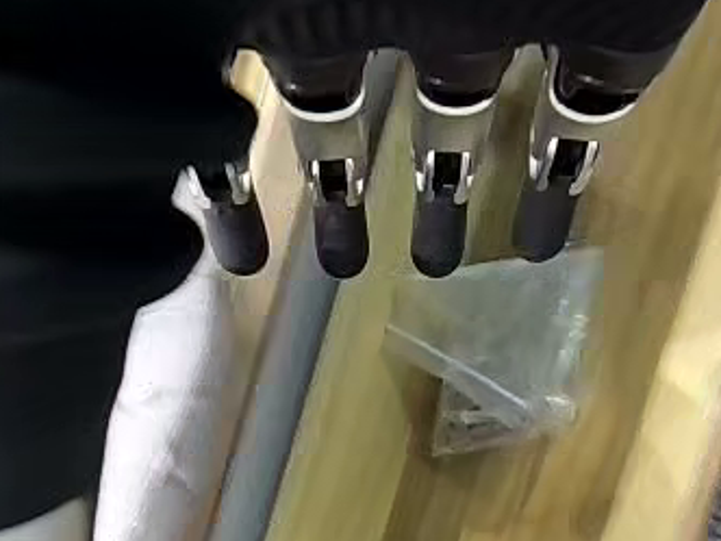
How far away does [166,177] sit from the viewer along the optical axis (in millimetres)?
62

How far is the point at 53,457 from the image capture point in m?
0.070

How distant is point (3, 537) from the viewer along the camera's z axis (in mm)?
74

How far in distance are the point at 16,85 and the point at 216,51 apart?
0.016 m

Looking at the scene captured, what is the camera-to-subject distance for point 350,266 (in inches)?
7.25

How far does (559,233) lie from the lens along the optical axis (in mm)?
160

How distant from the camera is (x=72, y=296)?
2.32 inches

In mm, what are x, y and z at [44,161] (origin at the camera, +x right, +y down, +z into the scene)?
(-23, -8, 54)

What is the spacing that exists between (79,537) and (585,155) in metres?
0.109

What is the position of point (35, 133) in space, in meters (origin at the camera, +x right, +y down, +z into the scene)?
(-0.023, -0.009, 0.052)

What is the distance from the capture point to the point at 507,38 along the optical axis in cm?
7.4

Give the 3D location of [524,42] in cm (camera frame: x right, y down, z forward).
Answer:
(1.7, -2.3, 7.6)

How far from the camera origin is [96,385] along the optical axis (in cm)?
7.1

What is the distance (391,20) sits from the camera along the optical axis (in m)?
0.070
